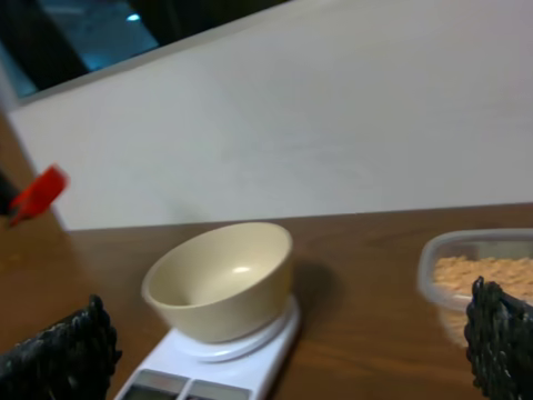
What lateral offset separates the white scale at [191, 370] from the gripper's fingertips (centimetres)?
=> left: 9
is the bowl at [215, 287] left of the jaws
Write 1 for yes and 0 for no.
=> 1
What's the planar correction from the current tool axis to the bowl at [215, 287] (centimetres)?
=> left: 8 and down: 22
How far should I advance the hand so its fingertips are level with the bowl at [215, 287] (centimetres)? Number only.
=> 30
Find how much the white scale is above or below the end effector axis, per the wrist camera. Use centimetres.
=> down: 24
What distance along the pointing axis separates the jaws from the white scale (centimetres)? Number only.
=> 19
